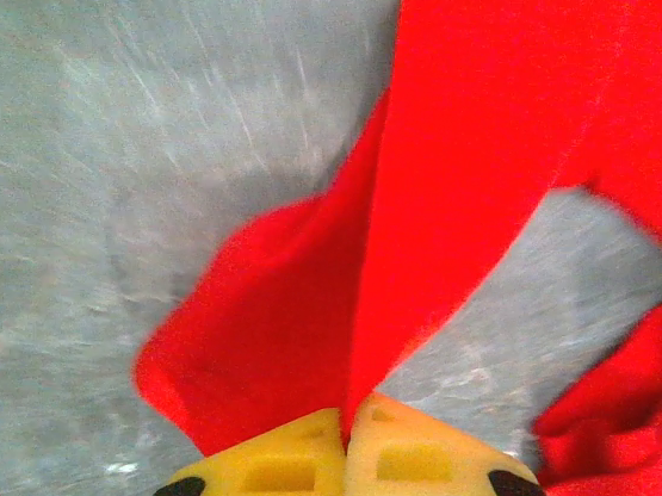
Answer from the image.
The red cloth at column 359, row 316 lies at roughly 12.5 cm from the camera.
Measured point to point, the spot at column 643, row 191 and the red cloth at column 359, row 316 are 10.8 cm apart.
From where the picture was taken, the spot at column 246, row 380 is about 13.0 cm away.
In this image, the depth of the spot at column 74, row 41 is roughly 13.0 cm.
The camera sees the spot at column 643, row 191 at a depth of 15.4 cm.
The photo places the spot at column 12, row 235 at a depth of 13.2 cm.
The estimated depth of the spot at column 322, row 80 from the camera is 14.0 cm.
